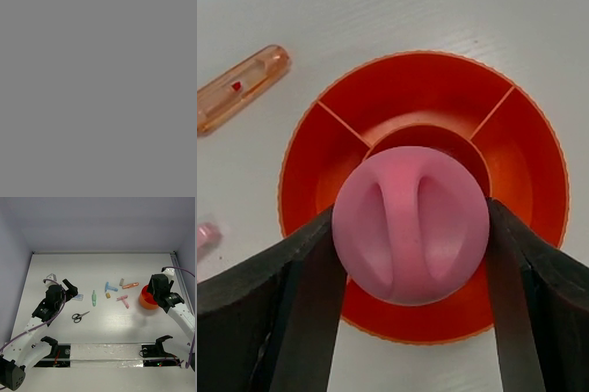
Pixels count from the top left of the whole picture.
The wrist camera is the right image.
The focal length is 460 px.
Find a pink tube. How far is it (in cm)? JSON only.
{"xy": [413, 209], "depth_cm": 11.9}
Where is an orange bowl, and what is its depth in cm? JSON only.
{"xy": [537, 166], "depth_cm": 25.8}
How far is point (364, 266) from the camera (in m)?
0.118
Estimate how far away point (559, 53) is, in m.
0.340
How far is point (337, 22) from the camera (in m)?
0.339
